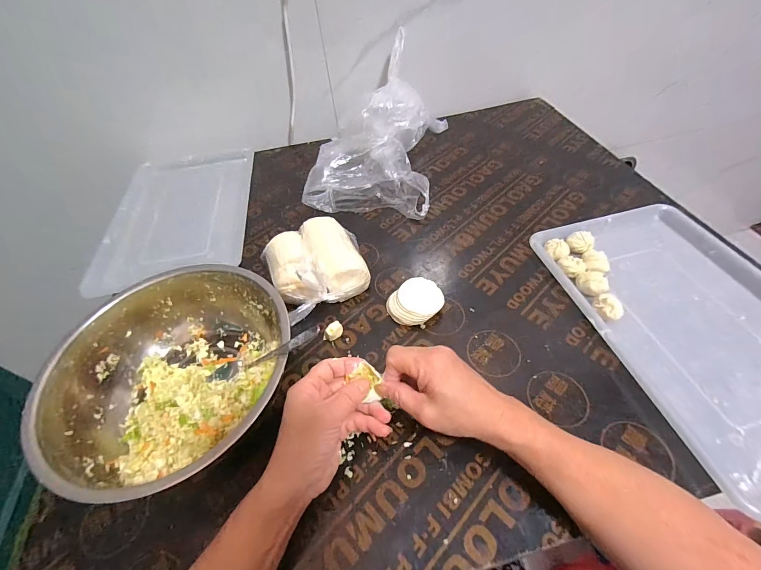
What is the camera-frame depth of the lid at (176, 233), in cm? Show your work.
Opposite edges: (82, 295), (252, 152)
Actual size across the view ≈ 41.3 cm
Apparent size = √((252 - 82)² + (295 - 152)²) = 222 px
Focal length ≈ 340 px
Distance from the camera = focal length × actual size / apparent size = 340 × 41.3 / 222 = 63.3 cm
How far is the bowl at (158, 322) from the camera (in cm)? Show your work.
Opposite edges: (42, 485), (273, 286)
Actual size across the view ≈ 34.1 cm
Apparent size = √((273 - 42)² + (485 - 286)²) = 305 px
Distance from the camera = focal length × actual size / apparent size = 340 × 34.1 / 305 = 38.0 cm
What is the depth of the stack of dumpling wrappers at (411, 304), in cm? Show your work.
Opposite edges: (394, 321), (436, 284)
Actual size across the view ≈ 7.6 cm
Apparent size = √((436 - 394)² + (321 - 284)²) = 56 px
Distance from the camera = focal length × actual size / apparent size = 340 × 7.6 / 56 = 46.1 cm
